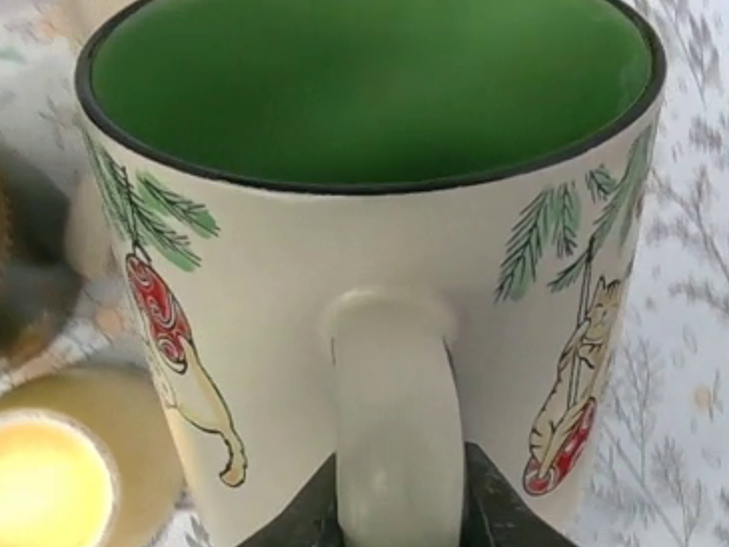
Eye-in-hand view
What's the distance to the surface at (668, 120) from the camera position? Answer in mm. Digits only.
418

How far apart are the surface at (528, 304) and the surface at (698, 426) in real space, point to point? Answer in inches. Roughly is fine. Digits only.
12

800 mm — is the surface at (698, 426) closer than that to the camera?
yes

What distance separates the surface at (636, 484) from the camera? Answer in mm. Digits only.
401

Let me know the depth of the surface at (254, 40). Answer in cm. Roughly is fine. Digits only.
19

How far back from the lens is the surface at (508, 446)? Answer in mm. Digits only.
145

